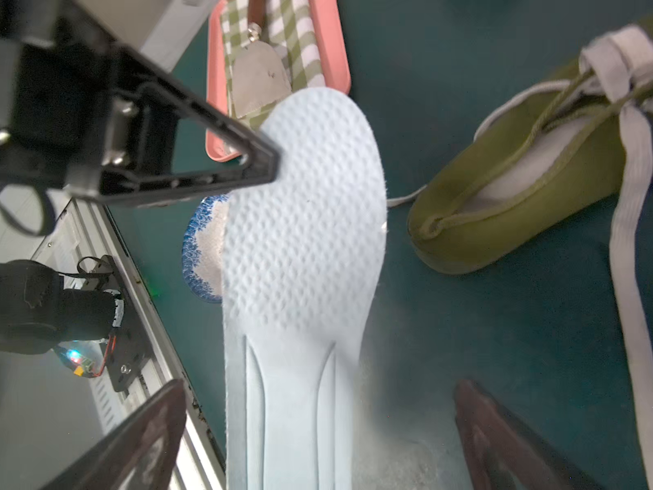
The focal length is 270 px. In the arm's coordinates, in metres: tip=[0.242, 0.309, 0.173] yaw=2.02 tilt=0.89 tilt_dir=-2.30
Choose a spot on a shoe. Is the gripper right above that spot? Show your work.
Shoe: pixel (530, 170)
Going straight down, the gripper lands at: (398, 368)
Error right in the picture ~ 0.107 m
Error up in the picture ~ 0.123 m
Picture right, in the arm's axes = (cos(yaw), sin(yaw)) = (cos(2.02), sin(2.02)) = (-0.434, 0.901)
Picture up, in the arm's axes = (-sin(yaw), cos(yaw)) = (-0.901, -0.434)
Move = error right * picture right + error up * picture up = 0.107 * (-0.434, 0.901) + 0.123 * (-0.901, -0.434) = (-0.157, 0.043) m
Goal = tip + move = (0.242, 0.309) + (-0.157, 0.043) = (0.085, 0.352) m
Distance to move = sqrt((-0.157)**2 + 0.043**2) = 0.163 m
Lined up (within 0.02 m)? 0.163 >= 0.02, so no
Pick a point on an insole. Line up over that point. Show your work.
Insole: pixel (305, 255)
Going straight down, the gripper lands at: (398, 368)
Error right in the picture ~ -0.018 m
Error up in the picture ~ 0.055 m
Picture right, in the arm's axes = (cos(yaw), sin(yaw)) = (cos(2.02), sin(2.02)) = (-0.434, 0.901)
Picture up, in the arm's axes = (-sin(yaw), cos(yaw)) = (-0.901, -0.434)
Move = error right * picture right + error up * picture up = -0.018 * (-0.434, 0.901) + 0.055 * (-0.901, -0.434) = (-0.042, -0.040) m
Goal = tip + move = (0.242, 0.309) + (-0.042, -0.040) = (0.200, 0.269) m
Distance to move = sqrt((-0.042)**2 + (-0.040)**2) = 0.058 m
Lined up to begin with (within 0.02 m)? 0.058 >= 0.02, so no
